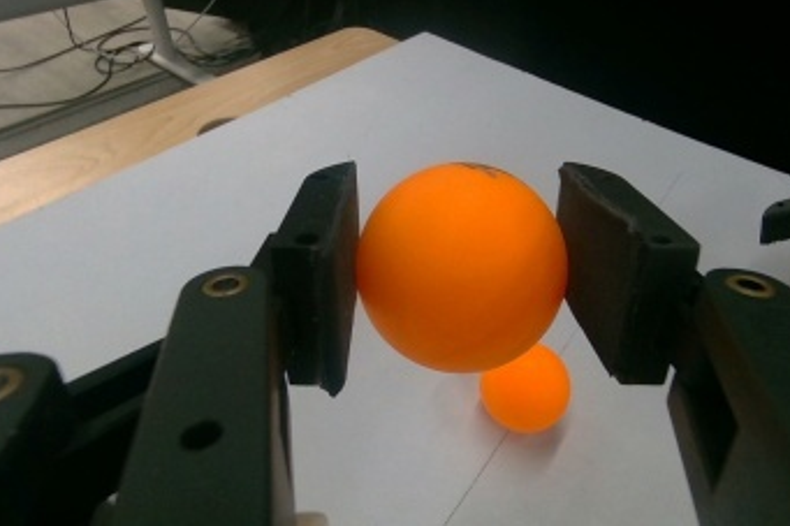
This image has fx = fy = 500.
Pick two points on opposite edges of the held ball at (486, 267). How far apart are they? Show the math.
Physical size ≈ 4.1 cm
Opposite edges: (357, 267), (566, 267)
Apparent size = 566 - 357 = 209 px
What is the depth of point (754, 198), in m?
0.384
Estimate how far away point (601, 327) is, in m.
0.093
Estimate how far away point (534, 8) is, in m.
1.204
